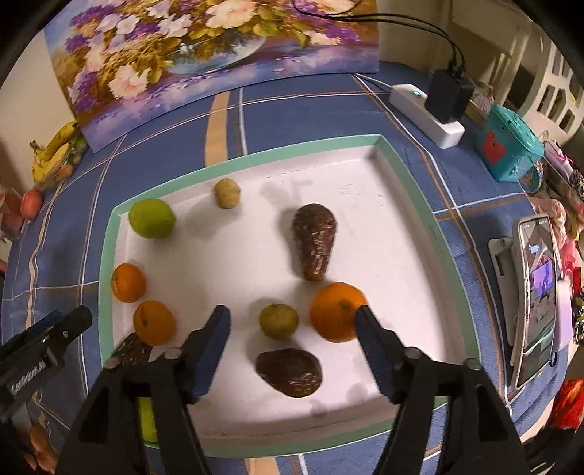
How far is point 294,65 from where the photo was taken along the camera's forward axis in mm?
277

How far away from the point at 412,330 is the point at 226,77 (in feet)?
1.373

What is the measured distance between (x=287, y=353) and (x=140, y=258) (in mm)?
169

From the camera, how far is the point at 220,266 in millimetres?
177

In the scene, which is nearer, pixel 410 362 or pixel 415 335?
pixel 410 362

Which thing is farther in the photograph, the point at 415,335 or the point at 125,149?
the point at 125,149

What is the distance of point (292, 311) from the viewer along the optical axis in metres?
0.140

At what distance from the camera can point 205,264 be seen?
0.179 metres

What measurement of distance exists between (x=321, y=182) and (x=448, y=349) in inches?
7.31

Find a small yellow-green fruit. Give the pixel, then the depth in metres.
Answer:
[278,320], 0.137 metres

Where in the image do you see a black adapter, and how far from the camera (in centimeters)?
(434,106), 19.0 centimeters

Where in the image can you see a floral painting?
[204, 55]

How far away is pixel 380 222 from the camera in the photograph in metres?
0.180

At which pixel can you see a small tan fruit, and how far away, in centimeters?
(227, 193), 18.4 centimeters

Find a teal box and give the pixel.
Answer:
(511, 146)

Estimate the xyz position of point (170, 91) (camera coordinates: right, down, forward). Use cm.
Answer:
(-20.5, -27.0, 26.8)

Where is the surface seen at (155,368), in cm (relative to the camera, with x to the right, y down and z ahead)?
(-4.8, 4.2, 6.1)

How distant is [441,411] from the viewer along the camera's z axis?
115 mm

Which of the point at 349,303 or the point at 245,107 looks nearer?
the point at 349,303

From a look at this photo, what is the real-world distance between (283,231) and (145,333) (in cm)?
13.9

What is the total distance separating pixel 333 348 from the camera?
14.6 cm

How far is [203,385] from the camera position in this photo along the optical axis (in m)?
0.065

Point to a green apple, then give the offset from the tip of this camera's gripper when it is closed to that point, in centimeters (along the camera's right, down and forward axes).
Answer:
(152, 218), offset (-12.4, -6.5, 3.9)
